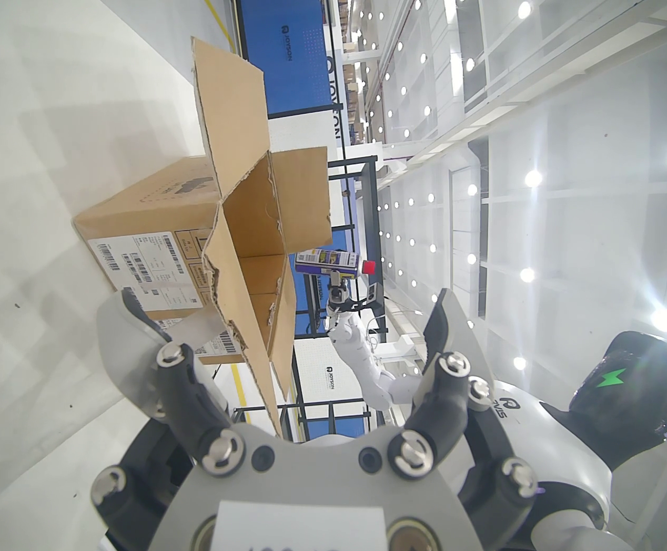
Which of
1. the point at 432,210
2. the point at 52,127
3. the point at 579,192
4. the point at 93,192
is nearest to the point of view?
the point at 52,127

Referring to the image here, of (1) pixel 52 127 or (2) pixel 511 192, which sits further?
(2) pixel 511 192

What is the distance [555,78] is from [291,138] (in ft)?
12.769

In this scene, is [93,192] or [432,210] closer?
[93,192]

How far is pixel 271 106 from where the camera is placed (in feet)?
9.721

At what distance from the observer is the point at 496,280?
4.839 m

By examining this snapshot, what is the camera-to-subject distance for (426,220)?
6.292m

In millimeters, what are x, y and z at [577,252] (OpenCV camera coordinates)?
(3512, -332, 3619)

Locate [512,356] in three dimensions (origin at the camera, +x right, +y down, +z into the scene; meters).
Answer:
(3.214, 1.455, 4.534)

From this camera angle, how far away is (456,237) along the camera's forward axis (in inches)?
217.68

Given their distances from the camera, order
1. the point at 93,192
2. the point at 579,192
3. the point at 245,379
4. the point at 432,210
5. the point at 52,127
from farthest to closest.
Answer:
the point at 432,210, the point at 579,192, the point at 245,379, the point at 93,192, the point at 52,127

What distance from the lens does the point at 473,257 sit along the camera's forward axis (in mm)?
5148

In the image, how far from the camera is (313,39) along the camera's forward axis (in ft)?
9.206

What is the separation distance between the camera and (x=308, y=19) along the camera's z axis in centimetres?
276.1

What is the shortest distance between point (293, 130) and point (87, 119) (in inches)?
126.13

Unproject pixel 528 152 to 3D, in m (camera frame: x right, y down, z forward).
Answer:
(3.179, -2.001, 4.127)

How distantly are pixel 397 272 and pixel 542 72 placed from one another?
198.49 inches

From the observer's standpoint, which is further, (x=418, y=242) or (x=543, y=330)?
(x=418, y=242)

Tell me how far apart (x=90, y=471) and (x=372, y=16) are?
8153 mm

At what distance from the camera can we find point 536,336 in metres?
4.226

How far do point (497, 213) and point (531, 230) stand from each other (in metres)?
0.699

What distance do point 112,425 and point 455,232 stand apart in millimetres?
6154

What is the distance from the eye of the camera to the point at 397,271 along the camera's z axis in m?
7.492
